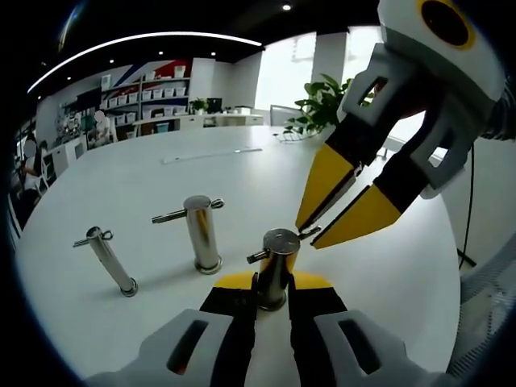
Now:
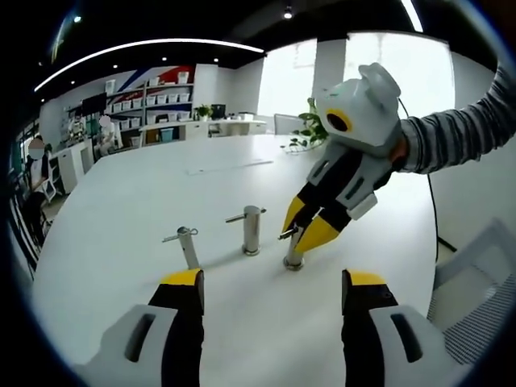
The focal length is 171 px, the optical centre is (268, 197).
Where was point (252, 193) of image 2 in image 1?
[229, 183]
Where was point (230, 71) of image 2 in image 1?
[227, 65]
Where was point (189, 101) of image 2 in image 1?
[186, 96]
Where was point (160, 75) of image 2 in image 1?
[157, 69]
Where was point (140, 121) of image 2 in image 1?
[136, 116]
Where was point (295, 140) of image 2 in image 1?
[290, 128]
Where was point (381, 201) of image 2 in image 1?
hidden
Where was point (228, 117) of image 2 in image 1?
[224, 111]
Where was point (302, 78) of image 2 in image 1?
[301, 72]
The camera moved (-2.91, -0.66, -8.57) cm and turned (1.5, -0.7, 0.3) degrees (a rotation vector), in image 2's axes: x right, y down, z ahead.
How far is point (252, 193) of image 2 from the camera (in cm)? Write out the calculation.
Same point in image 1: (229, 183)
Lens distortion: small
Without the rotation = (229, 183) rotated by (-1.5, 0.7, -0.3) degrees = (231, 188)
Disparity in x = 231 − 252 = -21 px
Pixels from centre = 231 − 268 = -37 px
Depth = (focal length × move right − pixels from centre × move ahead) ÷ disparity = (171 × (-2.91) − (-37) × (-8.57)) ÷ (-21) = (-497.61 − 317.09) ÷ (-21) = -814.7 ÷ (-21) = 38.8 cm
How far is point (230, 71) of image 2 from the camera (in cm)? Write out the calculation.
Same point in image 1: (227, 65)
Lens distortion: too large to triangulate
Depth by eye ≈ 468.4 cm
